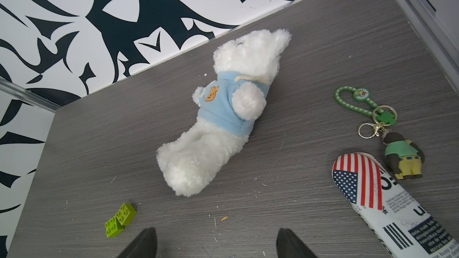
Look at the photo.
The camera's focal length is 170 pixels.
* **the keychain at (378, 126) horizontal side vs hand:** right
* **side shift to align with the white teddy bear at (222, 115) (metres; positive means right):** 0.002
* **sideways move to the newspaper-print pouch at (399, 223) (metres; use signs: + is right):** 0.208
